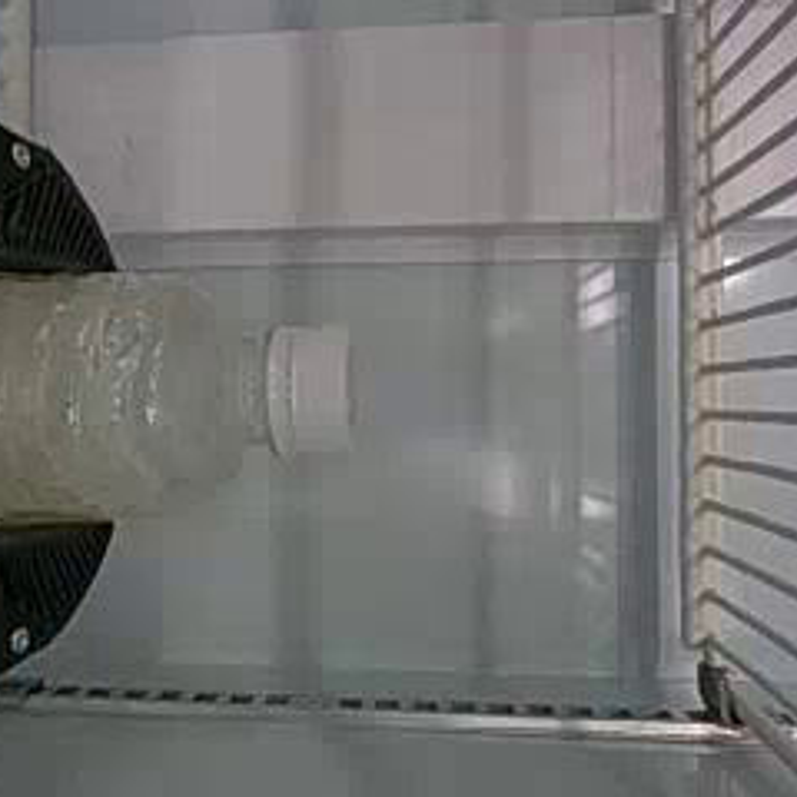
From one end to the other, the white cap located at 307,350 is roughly 2.9 centimeters.
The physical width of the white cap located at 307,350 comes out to 1.7 centimeters.
